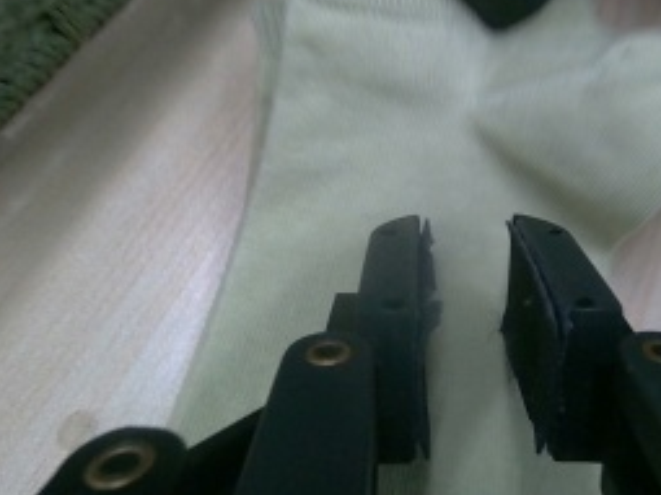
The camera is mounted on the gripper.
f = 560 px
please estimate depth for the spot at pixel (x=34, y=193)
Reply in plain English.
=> Roughly 4.8 inches from the viewpoint.
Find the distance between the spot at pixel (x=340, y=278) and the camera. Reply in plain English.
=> Close to 3.9 inches.
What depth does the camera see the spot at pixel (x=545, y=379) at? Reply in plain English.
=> Somewhere near 2.8 inches.
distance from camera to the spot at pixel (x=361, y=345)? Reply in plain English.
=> It's roughly 2.6 inches from the lens.
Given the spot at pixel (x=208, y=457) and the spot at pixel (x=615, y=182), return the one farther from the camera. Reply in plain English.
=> The more distant is the spot at pixel (x=615, y=182).
